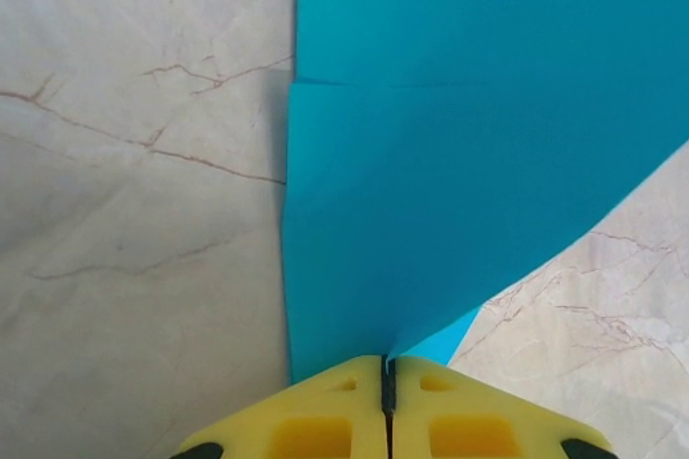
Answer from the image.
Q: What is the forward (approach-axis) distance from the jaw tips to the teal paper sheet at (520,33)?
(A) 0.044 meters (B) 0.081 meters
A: A
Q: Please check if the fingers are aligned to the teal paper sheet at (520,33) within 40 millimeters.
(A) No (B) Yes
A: A
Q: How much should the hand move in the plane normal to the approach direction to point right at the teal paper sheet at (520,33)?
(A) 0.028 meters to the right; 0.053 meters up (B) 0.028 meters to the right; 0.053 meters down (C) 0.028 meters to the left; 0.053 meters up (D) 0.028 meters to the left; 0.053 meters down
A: A
